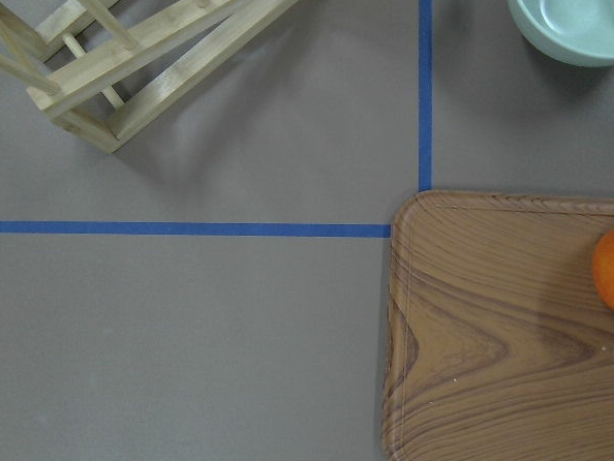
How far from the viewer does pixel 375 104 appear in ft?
1.242

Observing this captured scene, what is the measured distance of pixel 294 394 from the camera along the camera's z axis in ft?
1.193

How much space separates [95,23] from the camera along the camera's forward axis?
40.3 cm

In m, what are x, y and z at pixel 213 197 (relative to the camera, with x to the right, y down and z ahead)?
(-0.074, -0.026, 0.384)

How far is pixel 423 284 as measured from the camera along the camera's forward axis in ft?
1.145

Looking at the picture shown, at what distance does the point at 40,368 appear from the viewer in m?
0.384

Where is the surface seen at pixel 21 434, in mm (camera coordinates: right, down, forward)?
(-228, 163, 381)

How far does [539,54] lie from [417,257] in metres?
0.184

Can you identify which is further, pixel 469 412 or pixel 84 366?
pixel 84 366

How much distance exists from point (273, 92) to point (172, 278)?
16.9 cm

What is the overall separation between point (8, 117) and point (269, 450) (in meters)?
0.345

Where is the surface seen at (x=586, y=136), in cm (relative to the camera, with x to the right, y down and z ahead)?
(21.1, -7.1, 36.1)

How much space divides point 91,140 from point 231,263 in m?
0.141

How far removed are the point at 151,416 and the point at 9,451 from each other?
0.396 ft

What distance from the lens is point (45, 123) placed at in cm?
40.2

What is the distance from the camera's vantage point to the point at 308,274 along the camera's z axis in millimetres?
371

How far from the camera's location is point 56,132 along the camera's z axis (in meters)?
0.400

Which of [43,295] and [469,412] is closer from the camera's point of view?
[469,412]

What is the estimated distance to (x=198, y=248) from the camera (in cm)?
38.1

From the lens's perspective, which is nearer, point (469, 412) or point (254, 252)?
point (469, 412)

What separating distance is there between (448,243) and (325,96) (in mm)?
149
